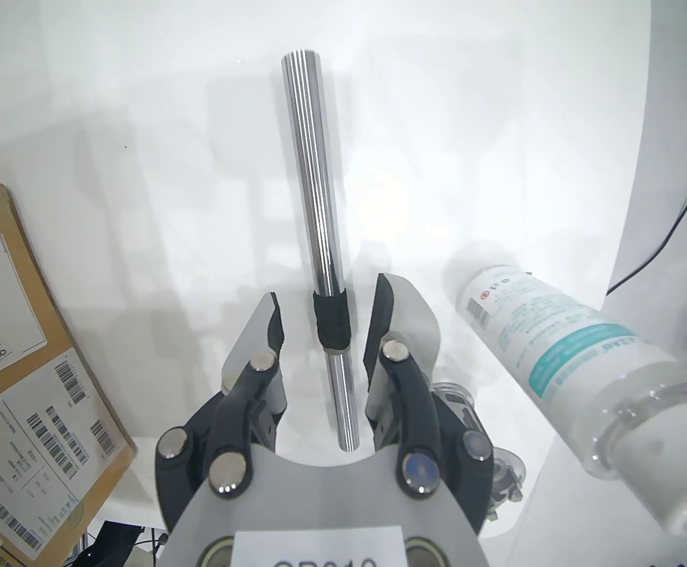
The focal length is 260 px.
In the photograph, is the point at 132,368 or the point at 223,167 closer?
the point at 223,167

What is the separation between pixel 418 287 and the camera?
15.0 cm

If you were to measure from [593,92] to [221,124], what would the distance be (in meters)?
0.18

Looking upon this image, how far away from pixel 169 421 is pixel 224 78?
239 mm

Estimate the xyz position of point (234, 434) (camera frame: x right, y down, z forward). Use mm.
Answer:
(-25, 37, 66)

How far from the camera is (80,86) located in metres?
0.12

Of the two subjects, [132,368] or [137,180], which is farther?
[132,368]

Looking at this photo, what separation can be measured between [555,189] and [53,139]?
26.8 cm

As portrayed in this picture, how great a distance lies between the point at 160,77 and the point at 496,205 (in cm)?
17.7

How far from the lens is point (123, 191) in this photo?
14.2cm

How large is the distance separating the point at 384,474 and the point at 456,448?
0.069 ft

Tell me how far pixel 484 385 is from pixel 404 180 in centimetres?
14.3

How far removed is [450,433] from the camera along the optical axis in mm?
72

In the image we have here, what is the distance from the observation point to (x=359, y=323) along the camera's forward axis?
0.531ft

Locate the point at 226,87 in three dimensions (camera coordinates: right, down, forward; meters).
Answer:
(-0.050, -0.096, 0.118)

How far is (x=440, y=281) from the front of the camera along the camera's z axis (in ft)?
0.48

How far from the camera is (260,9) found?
0.341 feet

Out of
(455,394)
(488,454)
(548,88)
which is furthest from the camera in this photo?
(455,394)

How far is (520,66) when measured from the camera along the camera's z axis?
0.10m

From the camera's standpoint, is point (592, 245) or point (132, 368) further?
point (132, 368)

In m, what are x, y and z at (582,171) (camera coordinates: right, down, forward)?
(0.125, -0.059, 0.120)

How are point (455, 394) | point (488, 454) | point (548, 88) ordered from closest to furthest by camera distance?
point (488, 454), point (548, 88), point (455, 394)

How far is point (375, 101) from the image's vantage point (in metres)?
0.12
